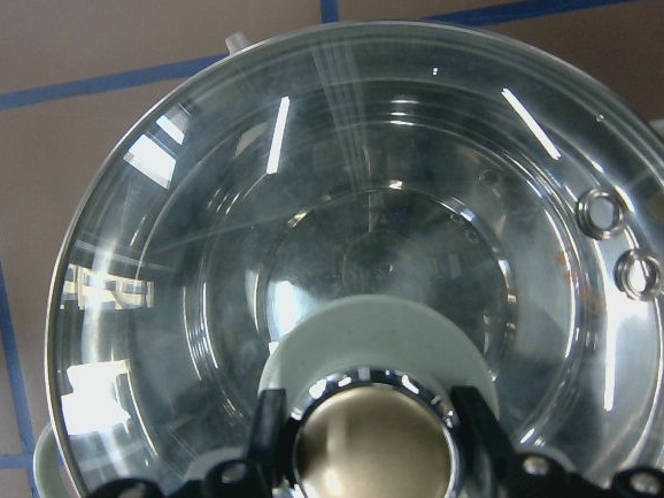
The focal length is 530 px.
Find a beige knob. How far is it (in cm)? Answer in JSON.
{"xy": [372, 443], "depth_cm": 13.0}
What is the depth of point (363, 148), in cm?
24.8
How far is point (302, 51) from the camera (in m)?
0.192
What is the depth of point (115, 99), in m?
0.331
